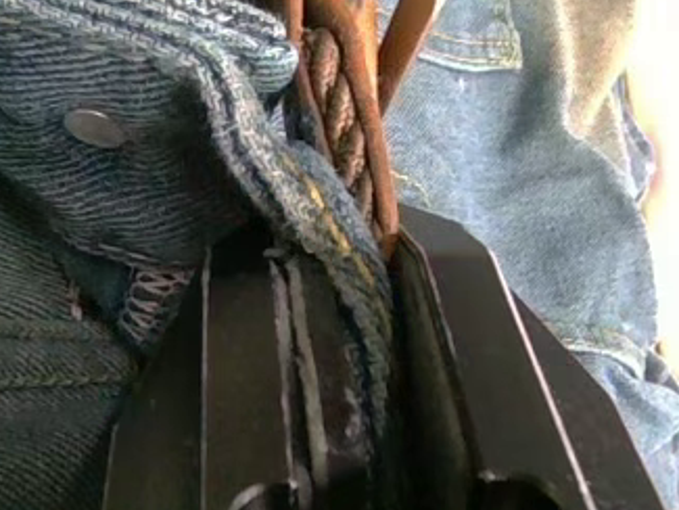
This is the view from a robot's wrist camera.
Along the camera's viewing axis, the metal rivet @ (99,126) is 75 mm out.
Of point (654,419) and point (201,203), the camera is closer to point (201,203).
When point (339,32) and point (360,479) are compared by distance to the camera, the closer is point (360,479).
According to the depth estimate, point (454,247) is 74 mm from the camera.
